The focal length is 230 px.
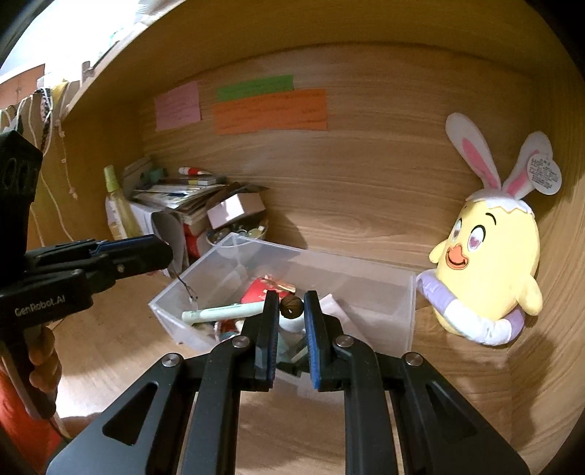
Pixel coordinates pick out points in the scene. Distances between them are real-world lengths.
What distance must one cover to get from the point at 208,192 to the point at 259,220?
101mm

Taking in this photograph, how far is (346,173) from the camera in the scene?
0.318 meters

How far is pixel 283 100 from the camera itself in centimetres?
29.3

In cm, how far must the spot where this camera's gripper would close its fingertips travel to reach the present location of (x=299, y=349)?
11.2

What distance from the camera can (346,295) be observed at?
0.290m

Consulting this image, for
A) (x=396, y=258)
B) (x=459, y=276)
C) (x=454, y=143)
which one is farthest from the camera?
(x=396, y=258)

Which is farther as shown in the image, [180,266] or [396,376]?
[180,266]

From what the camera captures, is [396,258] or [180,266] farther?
[180,266]

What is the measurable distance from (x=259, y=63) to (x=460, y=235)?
1.213 ft

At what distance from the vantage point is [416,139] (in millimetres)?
247

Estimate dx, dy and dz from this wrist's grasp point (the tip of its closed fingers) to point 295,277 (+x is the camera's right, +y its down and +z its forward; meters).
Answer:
(0.008, 0.010, 0.182)

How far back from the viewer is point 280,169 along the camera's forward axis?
1.175 feet

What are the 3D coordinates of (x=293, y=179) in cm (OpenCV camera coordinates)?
(0.9, -10.4, 35.8)

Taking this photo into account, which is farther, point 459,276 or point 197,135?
point 197,135

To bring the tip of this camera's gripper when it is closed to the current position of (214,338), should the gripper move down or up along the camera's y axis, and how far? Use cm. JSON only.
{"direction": "down", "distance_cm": 7.2}

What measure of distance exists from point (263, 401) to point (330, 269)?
0.175 m

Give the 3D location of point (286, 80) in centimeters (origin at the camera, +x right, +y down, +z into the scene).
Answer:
(-0.3, -24.1, 27.3)

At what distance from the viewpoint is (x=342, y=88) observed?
25.2 centimetres

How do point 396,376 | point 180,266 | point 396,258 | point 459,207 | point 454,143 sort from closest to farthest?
point 396,376 → point 454,143 → point 459,207 → point 396,258 → point 180,266

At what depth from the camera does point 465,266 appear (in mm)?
184

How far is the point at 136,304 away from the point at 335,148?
1.331 ft

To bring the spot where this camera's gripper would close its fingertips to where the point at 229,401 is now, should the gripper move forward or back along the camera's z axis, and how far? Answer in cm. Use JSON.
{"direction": "back", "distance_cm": 7.8}

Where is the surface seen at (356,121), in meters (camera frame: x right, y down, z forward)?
(0.094, -0.168, 0.270)

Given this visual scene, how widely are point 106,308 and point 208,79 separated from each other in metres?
0.453

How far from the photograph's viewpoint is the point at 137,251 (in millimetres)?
117

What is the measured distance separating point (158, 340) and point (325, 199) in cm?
33.0

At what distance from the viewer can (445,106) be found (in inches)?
7.98
